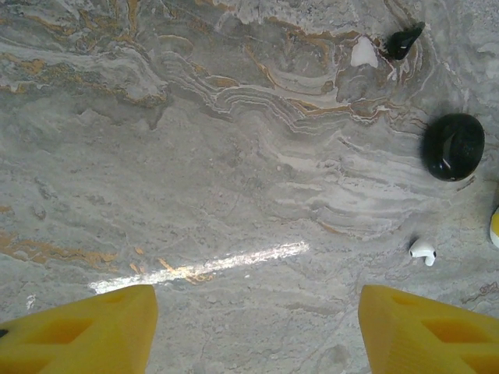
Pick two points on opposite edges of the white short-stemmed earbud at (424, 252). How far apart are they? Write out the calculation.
Real span ≈ 1.9 cm
Edge pixels: (412, 245), (435, 258)
Apparent span = √((435 - 412)² + (258 - 245)²) = 26 px
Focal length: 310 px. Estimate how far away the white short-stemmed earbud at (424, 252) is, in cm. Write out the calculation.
Distance from the camera = focal length × real span / apparent span = 310 × 1.9 / 26 = 22.7 cm
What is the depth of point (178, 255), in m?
0.17
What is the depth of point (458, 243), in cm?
26.2
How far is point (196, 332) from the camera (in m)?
0.18
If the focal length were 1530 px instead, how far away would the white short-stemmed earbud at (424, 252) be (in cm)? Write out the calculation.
Distance from the camera = focal length × real span / apparent span = 1530 × 1.9 / 26 = 111.8 cm
